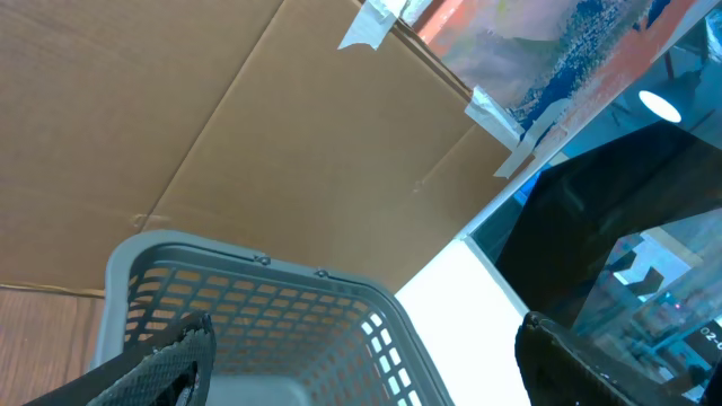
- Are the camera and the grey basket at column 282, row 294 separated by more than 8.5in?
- Yes
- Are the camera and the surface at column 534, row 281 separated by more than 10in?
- Yes
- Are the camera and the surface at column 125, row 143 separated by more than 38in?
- No
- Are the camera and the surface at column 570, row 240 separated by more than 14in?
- Yes
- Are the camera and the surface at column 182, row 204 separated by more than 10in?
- Yes
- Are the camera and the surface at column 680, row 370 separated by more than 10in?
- Yes
